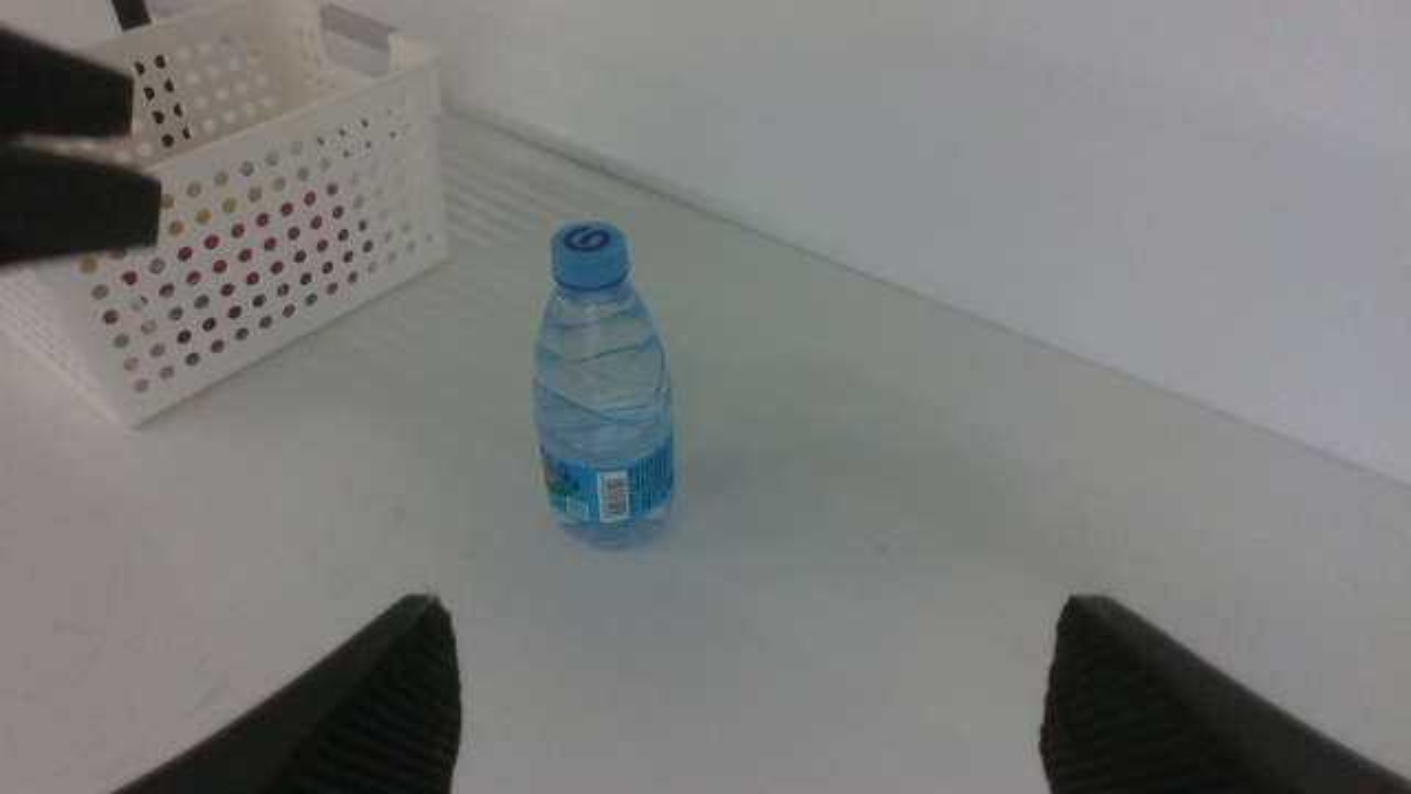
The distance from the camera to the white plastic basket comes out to 54.8 centimetres.
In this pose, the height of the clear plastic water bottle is 17.3 centimetres.
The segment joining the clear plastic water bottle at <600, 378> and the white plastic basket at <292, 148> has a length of 25.4 centimetres.
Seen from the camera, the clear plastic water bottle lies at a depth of 42.4 centimetres.
